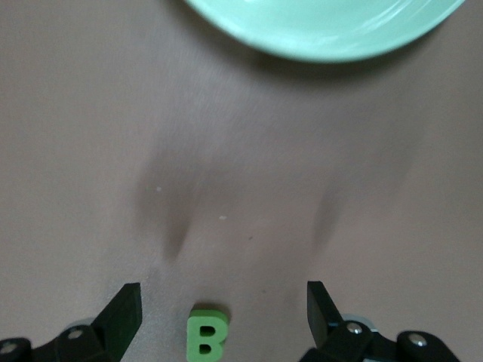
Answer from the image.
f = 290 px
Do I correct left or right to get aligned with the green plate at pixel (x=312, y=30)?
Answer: I'd say right.
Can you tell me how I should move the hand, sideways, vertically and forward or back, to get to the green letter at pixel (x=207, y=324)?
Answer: The green letter at pixel (x=207, y=324) is 1.1 centimetres to the left, 3.1 centimetres down and 1.4 centimetres forward.
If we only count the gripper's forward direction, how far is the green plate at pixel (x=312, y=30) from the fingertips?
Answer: That'd be 1.7 centimetres.
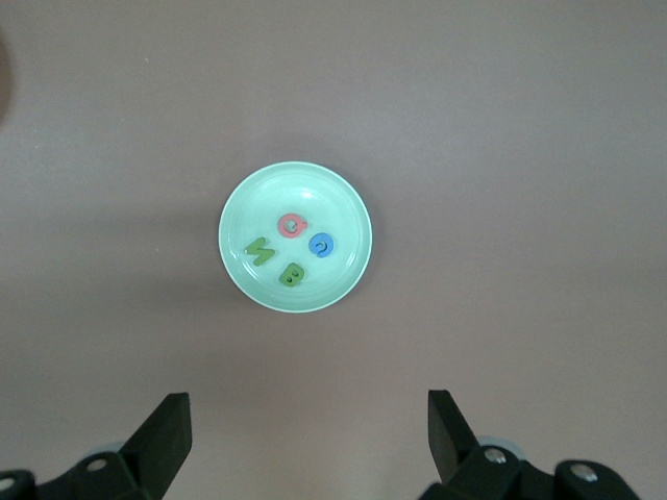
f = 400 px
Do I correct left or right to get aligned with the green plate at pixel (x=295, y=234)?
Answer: I'd say left.
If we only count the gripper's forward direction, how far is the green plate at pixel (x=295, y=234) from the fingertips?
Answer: That'd be 38.4 centimetres.
